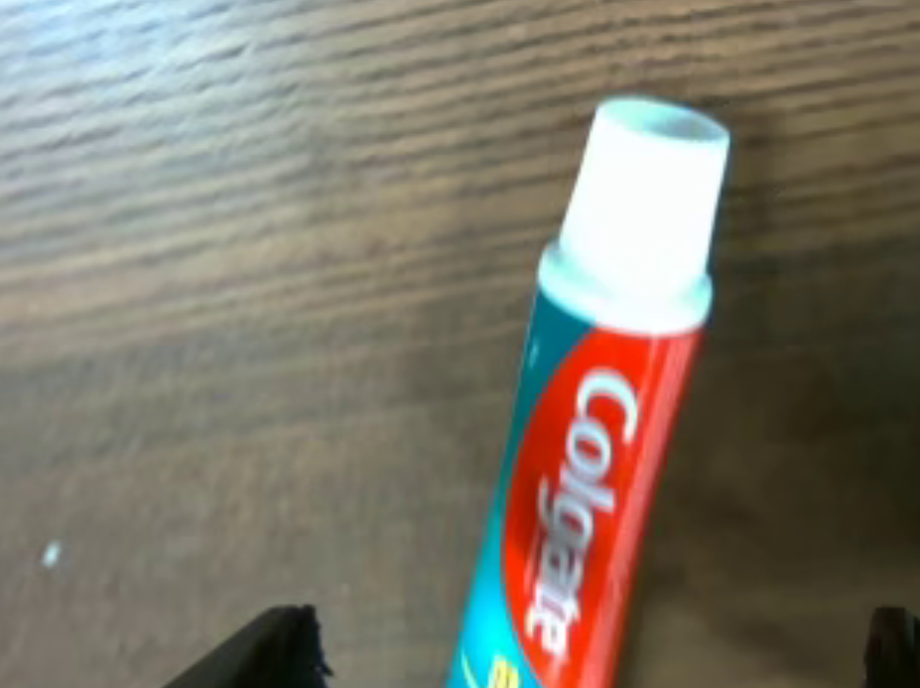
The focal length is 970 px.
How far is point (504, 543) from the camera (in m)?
0.133
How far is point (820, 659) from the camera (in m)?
0.167
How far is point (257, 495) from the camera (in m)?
0.152
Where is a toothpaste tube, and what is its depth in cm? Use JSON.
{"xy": [626, 293], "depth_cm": 11.8}
